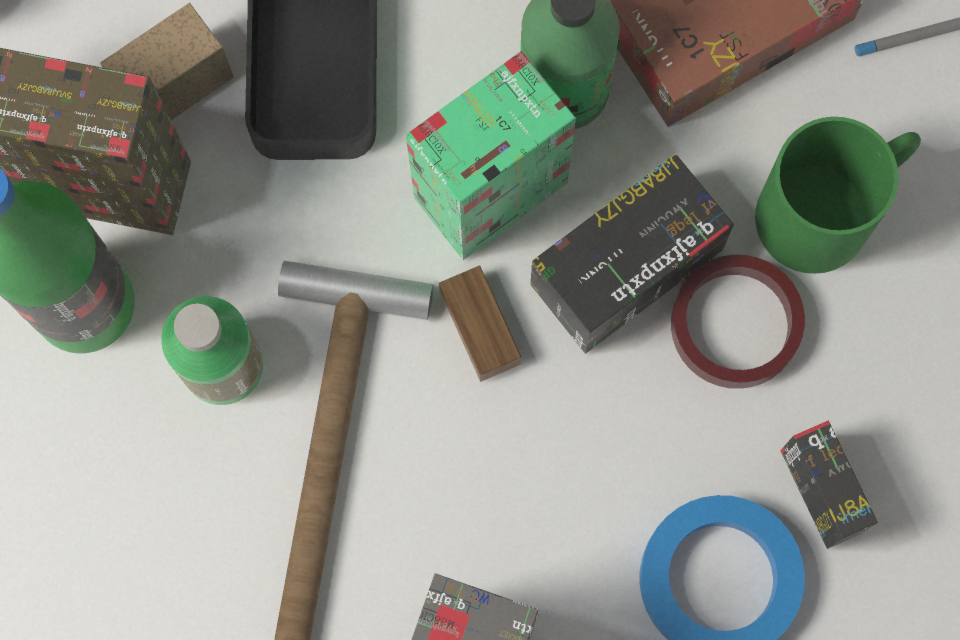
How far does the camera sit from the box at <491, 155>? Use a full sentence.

Measured from the camera, the box at <491, 155> is 1.35 meters away.

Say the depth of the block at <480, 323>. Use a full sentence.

The estimated depth of the block at <480, 323> from the camera is 1.46 meters.

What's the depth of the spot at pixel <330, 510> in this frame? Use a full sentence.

The distance between the lens and the spot at pixel <330, 510> is 1.44 meters.

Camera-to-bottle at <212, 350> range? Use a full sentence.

Measured from the camera, the bottle at <212, 350> is 1.37 meters away.

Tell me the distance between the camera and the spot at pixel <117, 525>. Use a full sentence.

Seen from the camera, the spot at pixel <117, 525> lies at a depth of 1.46 meters.

